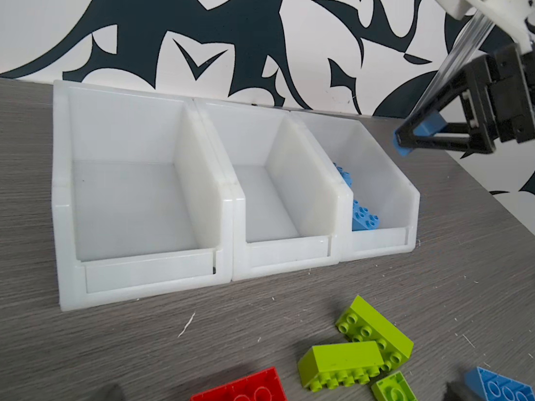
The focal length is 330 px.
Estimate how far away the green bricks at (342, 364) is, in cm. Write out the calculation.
Real size ≈ 7.1 cm
Edge pixels: (298, 371), (382, 358)
Size in pixels = √((382 − 298)² + (371 − 358)²) = 85 px
Depth = focal length × real size / size in pixels = 330 × 7.1 / 85 = 27.6 cm
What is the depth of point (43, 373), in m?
0.21
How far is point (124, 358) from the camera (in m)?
0.23
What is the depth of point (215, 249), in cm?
26.4
